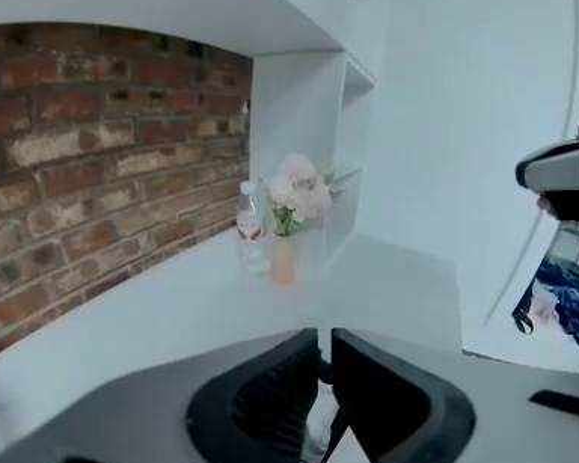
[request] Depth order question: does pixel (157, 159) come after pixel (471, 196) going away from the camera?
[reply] no
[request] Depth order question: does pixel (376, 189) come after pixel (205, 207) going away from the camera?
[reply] yes
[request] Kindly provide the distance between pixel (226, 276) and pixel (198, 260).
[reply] The direct distance between pixel (226, 276) and pixel (198, 260) works out to 7.6 centimeters.
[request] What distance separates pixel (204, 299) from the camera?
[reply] The camera sees pixel (204, 299) at a depth of 46.4 centimeters.
